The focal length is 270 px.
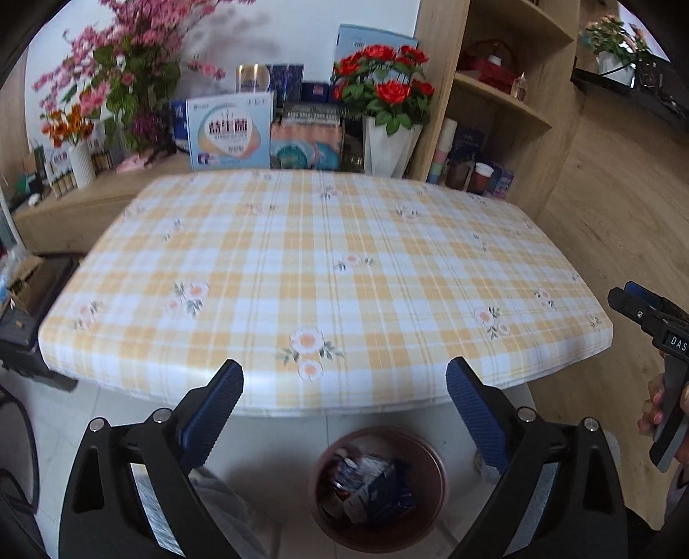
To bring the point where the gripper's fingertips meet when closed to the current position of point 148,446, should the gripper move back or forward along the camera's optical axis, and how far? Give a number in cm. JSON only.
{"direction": "back", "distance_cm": 8.1}

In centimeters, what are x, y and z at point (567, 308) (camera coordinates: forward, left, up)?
(42.0, -48.9, -4.9)

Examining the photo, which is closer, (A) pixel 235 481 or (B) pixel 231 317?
(B) pixel 231 317

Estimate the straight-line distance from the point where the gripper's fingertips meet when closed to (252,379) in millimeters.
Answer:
176

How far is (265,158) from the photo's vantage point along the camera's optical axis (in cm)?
71.1

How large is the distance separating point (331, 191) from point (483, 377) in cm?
48.6

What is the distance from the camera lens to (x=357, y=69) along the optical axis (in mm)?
494

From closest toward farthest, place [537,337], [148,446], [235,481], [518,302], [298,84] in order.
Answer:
[148,446] < [537,337] < [518,302] < [235,481] < [298,84]

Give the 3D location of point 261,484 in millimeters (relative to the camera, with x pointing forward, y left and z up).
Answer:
(525, 212, -521)

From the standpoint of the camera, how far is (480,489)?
0.543 m

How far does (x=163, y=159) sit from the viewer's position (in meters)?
0.764

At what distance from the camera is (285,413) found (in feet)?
0.864

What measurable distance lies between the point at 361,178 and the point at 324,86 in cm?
40.0

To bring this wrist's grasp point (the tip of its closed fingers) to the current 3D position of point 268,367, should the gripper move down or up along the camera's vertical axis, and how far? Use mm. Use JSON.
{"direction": "down", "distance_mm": 54}

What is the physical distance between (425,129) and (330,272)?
0.565m

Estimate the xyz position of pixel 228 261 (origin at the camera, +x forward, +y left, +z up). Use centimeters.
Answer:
(37.8, 17.4, 3.7)

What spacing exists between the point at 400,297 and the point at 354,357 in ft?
0.407

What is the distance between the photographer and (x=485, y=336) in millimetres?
342

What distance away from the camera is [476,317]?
366mm

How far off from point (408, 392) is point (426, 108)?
0.673 metres

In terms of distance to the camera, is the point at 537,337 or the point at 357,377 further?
the point at 537,337

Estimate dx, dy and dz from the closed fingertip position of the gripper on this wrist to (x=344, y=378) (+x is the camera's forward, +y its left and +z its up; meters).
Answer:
(0.148, -0.002, -0.067)

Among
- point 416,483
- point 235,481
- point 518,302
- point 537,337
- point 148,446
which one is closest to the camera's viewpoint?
point 148,446

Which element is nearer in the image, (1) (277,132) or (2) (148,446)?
(2) (148,446)

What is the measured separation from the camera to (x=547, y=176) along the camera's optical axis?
26.51 inches

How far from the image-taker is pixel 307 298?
0.349 m

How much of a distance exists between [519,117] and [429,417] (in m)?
1.124
